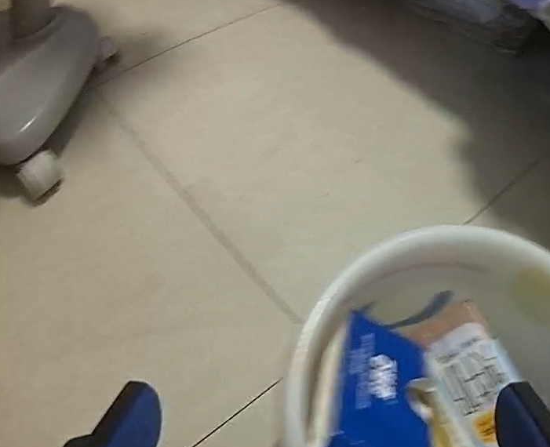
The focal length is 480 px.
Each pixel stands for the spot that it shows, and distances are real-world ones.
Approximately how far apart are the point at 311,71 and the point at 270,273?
387 mm

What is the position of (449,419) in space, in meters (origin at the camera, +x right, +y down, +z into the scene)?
(0.094, 0.106, 0.234)

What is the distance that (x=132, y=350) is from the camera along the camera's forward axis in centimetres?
51.4

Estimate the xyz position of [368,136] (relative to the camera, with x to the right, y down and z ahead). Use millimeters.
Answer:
(136, -129, 698)

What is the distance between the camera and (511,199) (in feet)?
2.081

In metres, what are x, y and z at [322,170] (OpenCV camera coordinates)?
(0.065, -0.073, 0.661)

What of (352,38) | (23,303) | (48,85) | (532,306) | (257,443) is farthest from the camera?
(352,38)

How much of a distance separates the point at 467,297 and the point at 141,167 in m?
0.514

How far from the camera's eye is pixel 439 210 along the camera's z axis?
0.621 m

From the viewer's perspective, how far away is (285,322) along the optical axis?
53.4cm

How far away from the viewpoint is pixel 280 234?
60.1 cm

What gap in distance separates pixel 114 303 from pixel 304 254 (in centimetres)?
23.7

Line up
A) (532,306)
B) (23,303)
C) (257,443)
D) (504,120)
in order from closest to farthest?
(532,306)
(257,443)
(23,303)
(504,120)

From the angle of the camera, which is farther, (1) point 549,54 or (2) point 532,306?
(1) point 549,54

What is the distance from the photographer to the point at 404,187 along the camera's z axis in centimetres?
64.5

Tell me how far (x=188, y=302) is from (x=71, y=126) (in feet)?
1.249

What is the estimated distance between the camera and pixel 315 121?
71.6cm

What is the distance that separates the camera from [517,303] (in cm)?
25.4

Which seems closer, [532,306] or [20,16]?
[532,306]

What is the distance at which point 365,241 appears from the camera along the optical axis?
1.951 ft

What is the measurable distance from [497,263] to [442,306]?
0.060 m

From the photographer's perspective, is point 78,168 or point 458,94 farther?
point 458,94

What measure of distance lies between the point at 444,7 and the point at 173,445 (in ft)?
2.865
